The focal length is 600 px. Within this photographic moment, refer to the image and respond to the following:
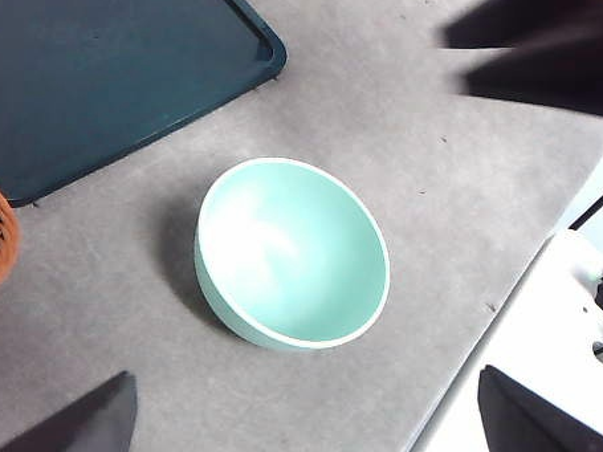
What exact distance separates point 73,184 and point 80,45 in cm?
10.7

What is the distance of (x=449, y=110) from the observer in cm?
56.9

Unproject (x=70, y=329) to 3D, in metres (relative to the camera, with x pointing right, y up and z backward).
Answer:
(-0.122, -0.055, -0.320)

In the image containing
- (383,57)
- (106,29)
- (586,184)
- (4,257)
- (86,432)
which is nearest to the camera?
(86,432)

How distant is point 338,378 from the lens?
0.378 metres

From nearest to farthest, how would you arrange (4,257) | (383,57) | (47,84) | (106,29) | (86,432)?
(86,432) < (4,257) < (47,84) < (106,29) < (383,57)

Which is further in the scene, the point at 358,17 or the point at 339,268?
the point at 358,17

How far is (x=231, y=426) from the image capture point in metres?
0.333

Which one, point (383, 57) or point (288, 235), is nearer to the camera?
point (288, 235)

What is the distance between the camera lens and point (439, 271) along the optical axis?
463 millimetres

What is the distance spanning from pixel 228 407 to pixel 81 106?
0.683ft

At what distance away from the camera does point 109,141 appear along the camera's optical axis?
1.254 ft

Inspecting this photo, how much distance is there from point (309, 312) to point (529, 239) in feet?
0.816

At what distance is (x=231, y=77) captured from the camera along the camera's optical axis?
1.500ft

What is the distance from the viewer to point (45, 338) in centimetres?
31.2

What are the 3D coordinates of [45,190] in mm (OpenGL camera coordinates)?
(-146, 20, -348)

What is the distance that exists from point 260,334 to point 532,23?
20.1 cm

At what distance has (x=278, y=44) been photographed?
0.495 meters

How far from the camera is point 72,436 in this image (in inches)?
3.72

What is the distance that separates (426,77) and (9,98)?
0.367 metres

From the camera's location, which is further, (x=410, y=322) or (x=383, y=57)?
(x=383, y=57)

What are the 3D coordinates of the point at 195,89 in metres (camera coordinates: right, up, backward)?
(-0.076, 0.098, -0.436)

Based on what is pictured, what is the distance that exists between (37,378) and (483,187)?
391mm
